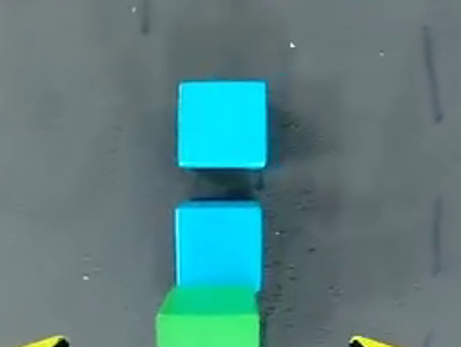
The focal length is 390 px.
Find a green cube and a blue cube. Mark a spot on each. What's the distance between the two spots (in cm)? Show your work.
Green cube: at (207, 322), depth ≈ 10.2 cm
Blue cube: at (220, 113), depth ≈ 12.8 cm
Offset across the image ≈ 6.4 cm
Depth offset = 12.8 - 10.2 = 2.6 cm
Straight-line distance = sqrt(offset across the image^2 + depth offset^2) = sqrt(6.4^2 + 2.6^2) = 6.9 cm
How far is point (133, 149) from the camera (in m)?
0.16
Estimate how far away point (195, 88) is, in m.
0.13
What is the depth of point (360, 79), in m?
0.15
